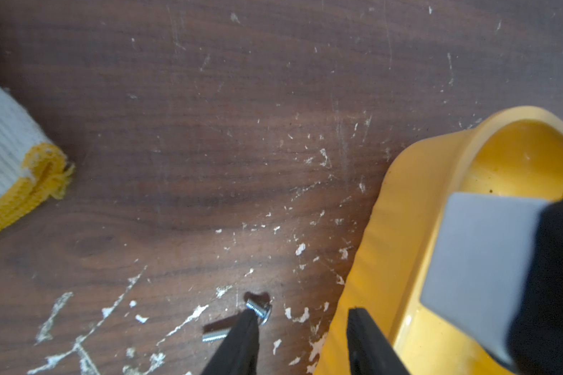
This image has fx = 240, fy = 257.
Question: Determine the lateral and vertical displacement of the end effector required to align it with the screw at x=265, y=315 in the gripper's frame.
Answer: 2 cm left and 4 cm down

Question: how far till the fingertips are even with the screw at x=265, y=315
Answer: 3 cm

